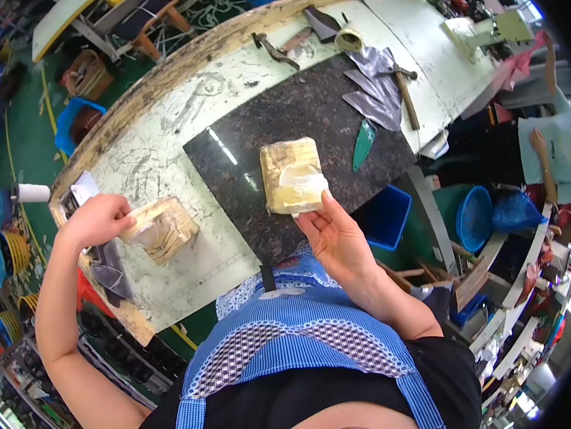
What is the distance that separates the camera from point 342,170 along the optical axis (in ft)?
1.660

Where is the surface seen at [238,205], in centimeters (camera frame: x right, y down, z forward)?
(-10.4, -2.0, 48.9)

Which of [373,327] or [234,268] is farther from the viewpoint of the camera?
[234,268]

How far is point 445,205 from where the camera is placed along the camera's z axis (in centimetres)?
143.8

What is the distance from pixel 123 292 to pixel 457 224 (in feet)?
6.742

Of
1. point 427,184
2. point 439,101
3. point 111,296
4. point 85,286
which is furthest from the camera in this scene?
point 427,184

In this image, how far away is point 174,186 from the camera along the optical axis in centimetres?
49.1

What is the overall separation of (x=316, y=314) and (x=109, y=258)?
54.4cm

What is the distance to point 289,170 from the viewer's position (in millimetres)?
346

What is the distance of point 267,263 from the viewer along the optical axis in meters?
0.514

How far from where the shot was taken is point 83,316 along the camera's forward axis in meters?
0.804

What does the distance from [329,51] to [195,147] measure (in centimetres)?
44.2

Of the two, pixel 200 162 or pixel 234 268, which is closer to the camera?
pixel 200 162

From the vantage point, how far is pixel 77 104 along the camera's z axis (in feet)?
2.690

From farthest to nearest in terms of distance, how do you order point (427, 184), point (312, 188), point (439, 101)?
point (427, 184), point (439, 101), point (312, 188)

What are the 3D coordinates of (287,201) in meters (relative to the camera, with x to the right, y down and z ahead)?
(0.003, -0.018, 0.305)

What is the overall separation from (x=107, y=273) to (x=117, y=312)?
12.2 cm

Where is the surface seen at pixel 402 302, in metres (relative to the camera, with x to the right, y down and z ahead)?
(0.173, 0.125, 0.272)

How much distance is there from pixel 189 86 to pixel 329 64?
0.364 metres

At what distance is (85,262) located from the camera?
427 mm

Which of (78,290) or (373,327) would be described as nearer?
(373,327)

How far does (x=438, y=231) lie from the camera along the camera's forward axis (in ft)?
3.805

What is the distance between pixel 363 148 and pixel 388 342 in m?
0.423
